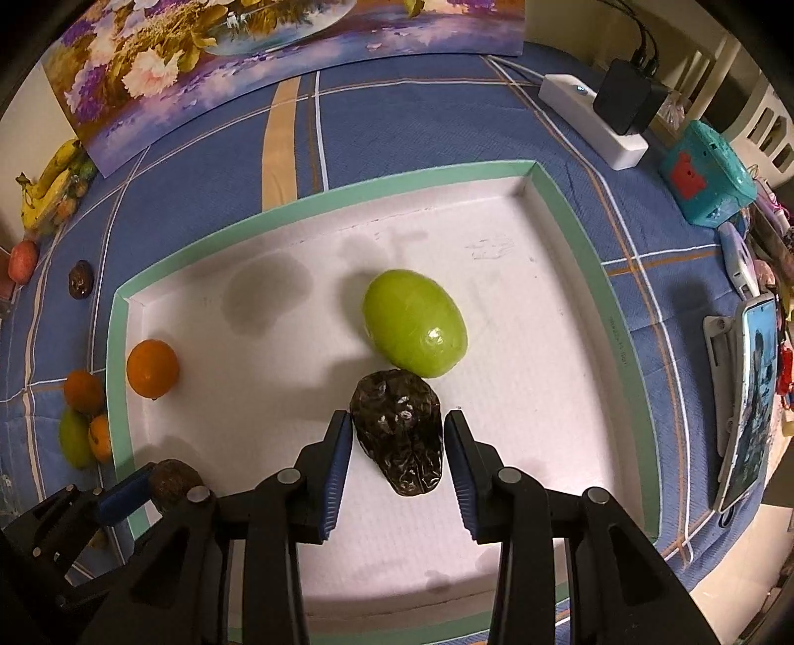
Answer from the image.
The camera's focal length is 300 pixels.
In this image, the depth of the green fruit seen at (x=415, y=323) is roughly 4.5 inches.
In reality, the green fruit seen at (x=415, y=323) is 1.9 inches wide.
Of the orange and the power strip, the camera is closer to the orange.
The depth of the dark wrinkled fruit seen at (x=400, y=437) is 4.3 inches.
